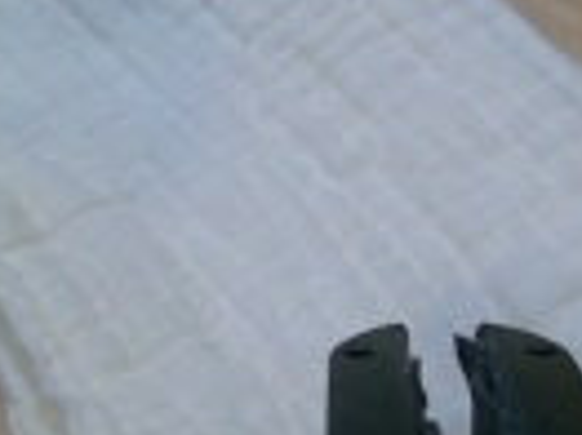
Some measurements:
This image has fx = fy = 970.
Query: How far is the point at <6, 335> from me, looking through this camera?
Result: 19.5 cm
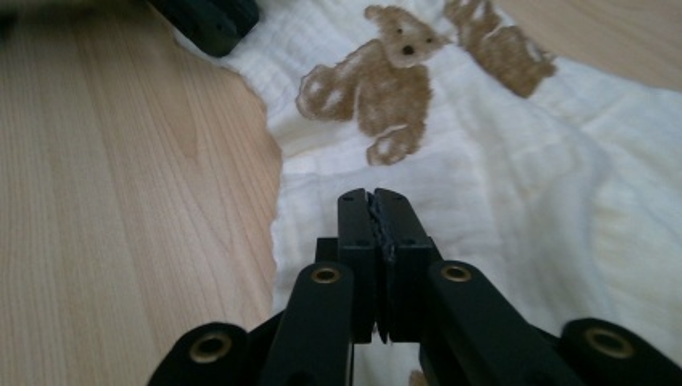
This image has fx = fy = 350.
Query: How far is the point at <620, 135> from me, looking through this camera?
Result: 14.7 cm
